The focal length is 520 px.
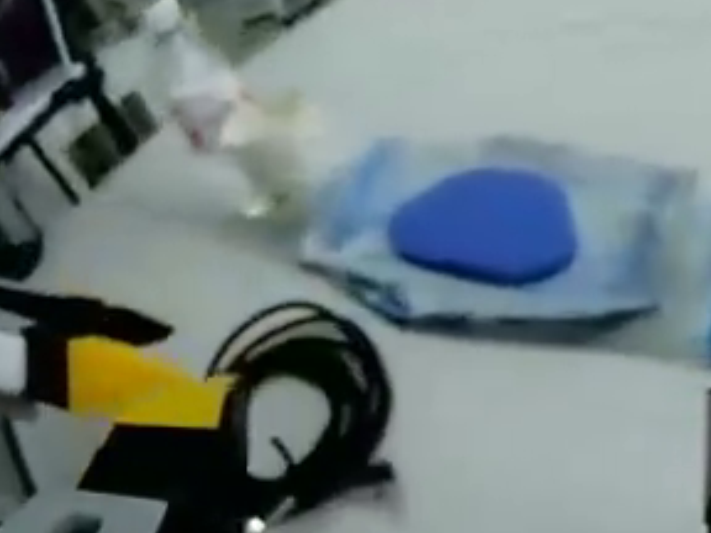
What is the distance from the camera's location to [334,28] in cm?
73.8

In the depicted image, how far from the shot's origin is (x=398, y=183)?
0.327m

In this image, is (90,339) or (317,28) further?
(317,28)

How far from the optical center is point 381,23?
0.653m

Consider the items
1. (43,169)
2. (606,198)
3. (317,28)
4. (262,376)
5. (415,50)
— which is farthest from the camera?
(43,169)

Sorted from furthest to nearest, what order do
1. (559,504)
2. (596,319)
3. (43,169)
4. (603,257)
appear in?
1. (43,169)
2. (603,257)
3. (596,319)
4. (559,504)

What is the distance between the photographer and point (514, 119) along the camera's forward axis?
0.347 meters

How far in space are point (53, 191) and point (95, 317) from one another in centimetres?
163.5

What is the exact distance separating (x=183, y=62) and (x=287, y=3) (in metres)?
3.219

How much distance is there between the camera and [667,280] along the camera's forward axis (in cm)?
18.3

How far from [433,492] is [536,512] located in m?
0.042

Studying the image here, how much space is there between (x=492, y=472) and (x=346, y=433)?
6.2 cm

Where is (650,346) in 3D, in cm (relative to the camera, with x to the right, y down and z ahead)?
(11.6, 3.7, 18.8)

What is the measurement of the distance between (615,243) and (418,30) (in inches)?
17.37

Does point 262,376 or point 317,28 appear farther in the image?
point 317,28

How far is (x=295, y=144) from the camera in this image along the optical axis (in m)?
0.312

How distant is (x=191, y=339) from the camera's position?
1.100 feet

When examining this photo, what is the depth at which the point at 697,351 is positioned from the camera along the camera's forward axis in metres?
0.174

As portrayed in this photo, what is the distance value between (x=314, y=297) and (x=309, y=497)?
0.132 meters

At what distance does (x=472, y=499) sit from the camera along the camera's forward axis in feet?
0.603

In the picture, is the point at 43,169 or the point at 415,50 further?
the point at 43,169

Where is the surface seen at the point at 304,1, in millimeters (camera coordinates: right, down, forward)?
(-410, -1773, 3248)

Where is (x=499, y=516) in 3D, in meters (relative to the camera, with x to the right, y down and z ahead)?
(0.047, 0.095, 0.174)
